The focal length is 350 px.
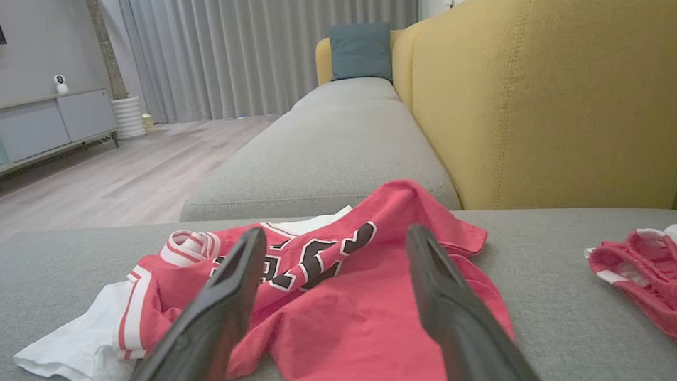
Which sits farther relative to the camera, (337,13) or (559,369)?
(337,13)

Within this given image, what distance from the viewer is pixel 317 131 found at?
3.225 feet

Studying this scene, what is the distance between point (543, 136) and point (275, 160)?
0.512 meters

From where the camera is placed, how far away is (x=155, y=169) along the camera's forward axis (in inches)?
86.37

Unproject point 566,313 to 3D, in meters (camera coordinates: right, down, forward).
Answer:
(0.172, 0.093, 0.260)

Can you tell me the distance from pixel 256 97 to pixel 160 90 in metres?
1.078

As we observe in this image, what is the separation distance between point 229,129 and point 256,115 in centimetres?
65.3

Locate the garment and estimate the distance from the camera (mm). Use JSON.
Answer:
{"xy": [338, 310], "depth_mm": 264}

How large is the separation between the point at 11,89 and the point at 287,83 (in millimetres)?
2246

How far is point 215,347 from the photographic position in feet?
0.231

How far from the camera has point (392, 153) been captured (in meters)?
0.773

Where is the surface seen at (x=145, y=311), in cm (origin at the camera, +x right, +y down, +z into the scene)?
(-13.7, 8.6, 24.1)

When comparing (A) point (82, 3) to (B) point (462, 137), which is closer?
(B) point (462, 137)

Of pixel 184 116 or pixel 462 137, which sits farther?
pixel 184 116

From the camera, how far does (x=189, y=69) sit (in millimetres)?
3741

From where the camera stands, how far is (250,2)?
347.4 centimetres

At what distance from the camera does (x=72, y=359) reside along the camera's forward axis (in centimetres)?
24.8

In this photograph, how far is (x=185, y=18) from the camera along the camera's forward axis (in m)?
3.564
